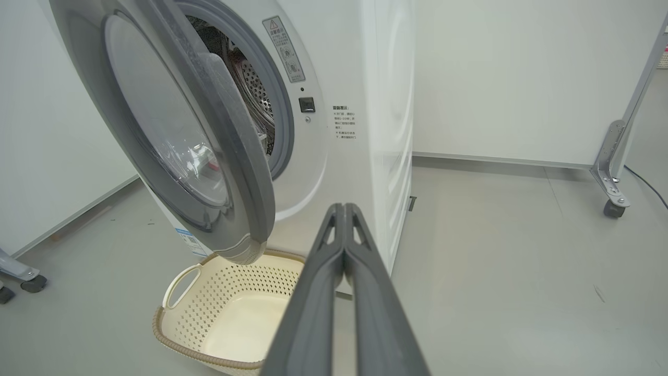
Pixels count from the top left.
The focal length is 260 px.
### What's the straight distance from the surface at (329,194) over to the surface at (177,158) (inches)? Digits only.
9

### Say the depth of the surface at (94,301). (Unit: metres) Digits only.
0.63

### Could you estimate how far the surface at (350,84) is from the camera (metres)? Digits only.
0.26

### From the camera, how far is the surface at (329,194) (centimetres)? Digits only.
37

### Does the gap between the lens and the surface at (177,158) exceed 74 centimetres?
No.

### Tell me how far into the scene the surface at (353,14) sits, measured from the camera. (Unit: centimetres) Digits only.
22

